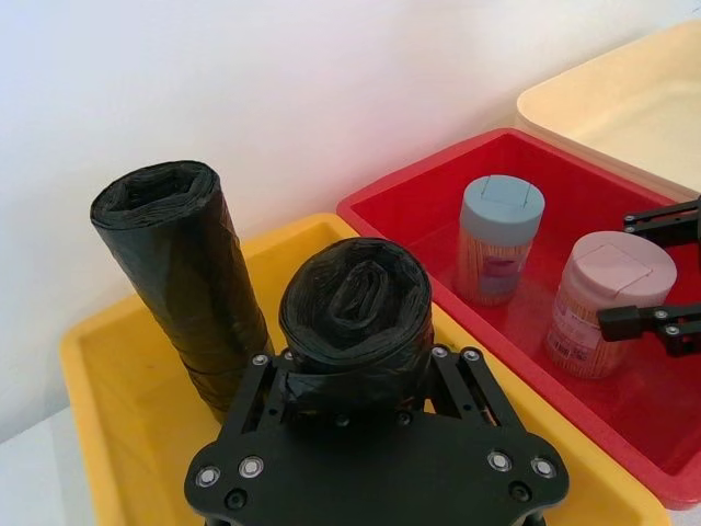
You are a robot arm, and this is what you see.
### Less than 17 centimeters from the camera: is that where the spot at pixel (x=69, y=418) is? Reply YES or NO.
NO.

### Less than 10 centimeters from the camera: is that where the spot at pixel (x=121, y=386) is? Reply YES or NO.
NO.

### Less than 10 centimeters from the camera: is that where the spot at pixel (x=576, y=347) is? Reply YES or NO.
NO.

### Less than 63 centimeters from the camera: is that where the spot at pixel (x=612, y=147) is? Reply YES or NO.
YES.

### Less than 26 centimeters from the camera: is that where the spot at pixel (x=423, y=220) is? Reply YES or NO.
NO.

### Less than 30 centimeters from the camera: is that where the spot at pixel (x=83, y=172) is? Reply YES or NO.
YES.

